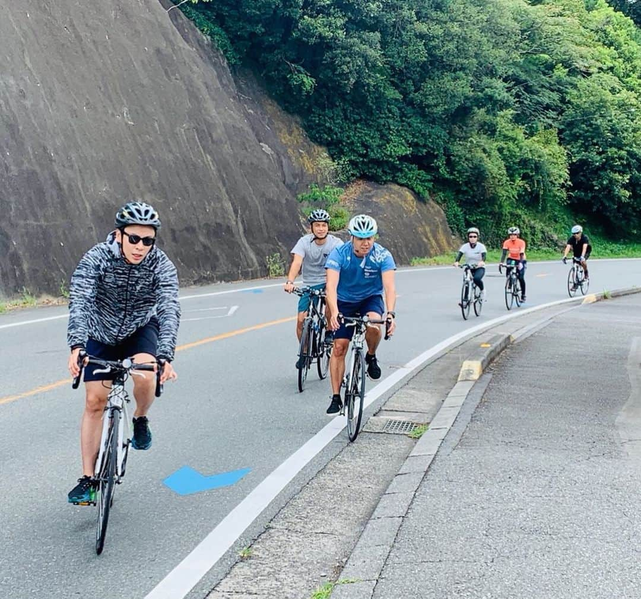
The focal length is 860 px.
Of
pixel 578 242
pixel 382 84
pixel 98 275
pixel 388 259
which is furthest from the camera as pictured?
pixel 382 84

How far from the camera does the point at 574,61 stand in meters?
52.0

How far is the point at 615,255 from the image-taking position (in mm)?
52406

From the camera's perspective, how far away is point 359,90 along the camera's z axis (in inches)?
1501

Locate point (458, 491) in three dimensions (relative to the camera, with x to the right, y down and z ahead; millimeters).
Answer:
(905, 1263, 5660)

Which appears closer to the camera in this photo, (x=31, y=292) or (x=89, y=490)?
(x=89, y=490)

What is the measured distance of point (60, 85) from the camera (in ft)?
78.4

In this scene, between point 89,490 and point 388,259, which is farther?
point 388,259

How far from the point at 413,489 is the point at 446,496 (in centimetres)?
24

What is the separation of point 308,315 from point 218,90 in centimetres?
2414

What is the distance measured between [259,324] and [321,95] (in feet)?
81.6

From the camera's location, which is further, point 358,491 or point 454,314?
point 454,314

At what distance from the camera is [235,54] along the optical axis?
35.6 m

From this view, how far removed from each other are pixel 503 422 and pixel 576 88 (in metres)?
48.0

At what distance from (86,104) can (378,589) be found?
2250 centimetres

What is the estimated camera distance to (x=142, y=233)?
4.96 metres

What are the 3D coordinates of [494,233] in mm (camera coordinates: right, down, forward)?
(9266, -3489, 45906)

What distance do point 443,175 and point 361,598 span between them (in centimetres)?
3983

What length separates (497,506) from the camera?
17.6 feet

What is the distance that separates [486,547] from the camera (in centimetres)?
464

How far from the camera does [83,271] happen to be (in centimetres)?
498

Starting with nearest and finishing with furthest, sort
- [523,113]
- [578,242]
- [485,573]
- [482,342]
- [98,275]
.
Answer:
[485,573], [98,275], [482,342], [578,242], [523,113]

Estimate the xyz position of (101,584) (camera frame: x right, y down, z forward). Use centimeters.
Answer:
(-109, 142, 430)
